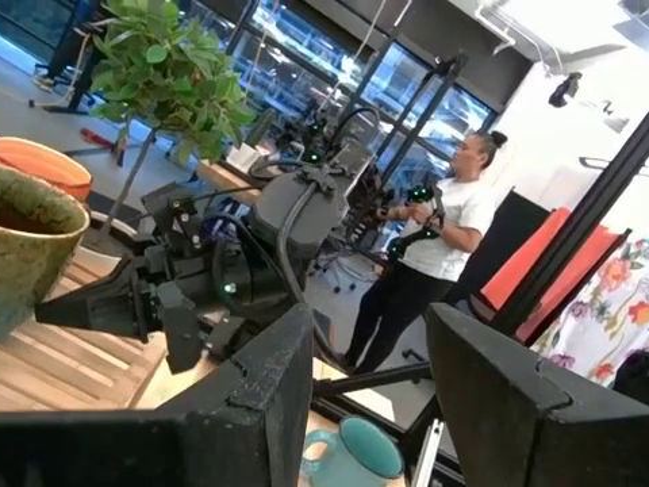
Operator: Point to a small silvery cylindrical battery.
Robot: no small silvery cylindrical battery visible
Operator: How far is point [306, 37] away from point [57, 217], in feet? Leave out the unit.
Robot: 16.1
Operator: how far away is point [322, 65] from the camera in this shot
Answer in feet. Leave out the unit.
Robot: 15.7
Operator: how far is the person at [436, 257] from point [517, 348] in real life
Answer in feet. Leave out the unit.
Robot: 8.2
